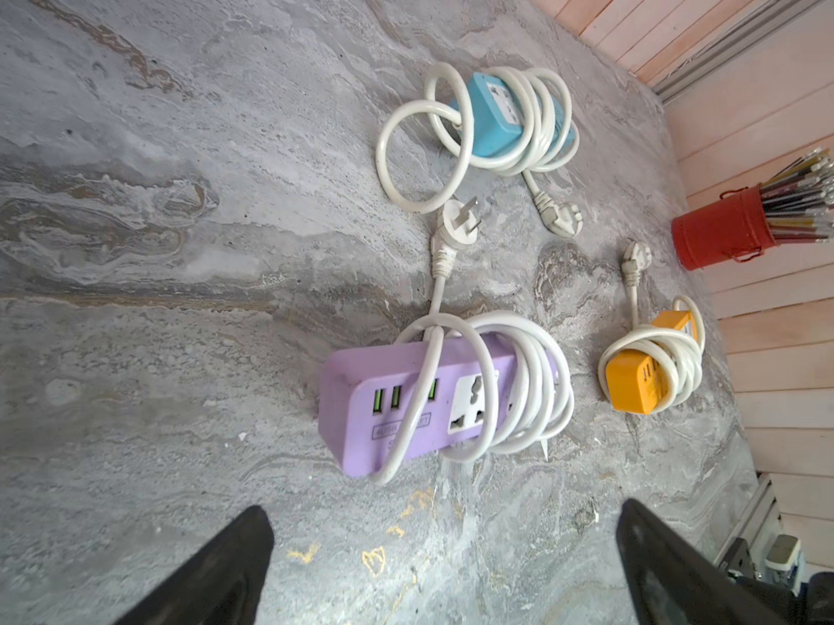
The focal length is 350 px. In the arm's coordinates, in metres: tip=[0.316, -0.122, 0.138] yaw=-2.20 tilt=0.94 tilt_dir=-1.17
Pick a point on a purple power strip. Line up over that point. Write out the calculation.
Purple power strip: pixel (363, 417)
Going straight down, the gripper lands at: (312, 476)
Error right in the picture ≈ 0.004 m
Error up in the picture ≈ 0.027 m
Picture right, in the arm's axes = (cos(yaw), sin(yaw)) = (cos(-2.20), sin(-2.20)) = (-0.589, -0.808)
Picture up, in the arm's axes = (-sin(yaw), cos(yaw)) = (0.808, -0.589)
Move = error right * picture right + error up * picture up = 0.004 * (-0.589, -0.808) + 0.027 * (0.808, -0.589) = (0.019, -0.019) m
New position = tip + move = (0.316, -0.122) + (0.019, -0.019) = (0.335, -0.141) m
Length of the move = sqrt(0.019^2 + (-0.019)^2) = 0.027 m
Lined up before moving (within 0.02 m)? 0.027 >= 0.02, so no
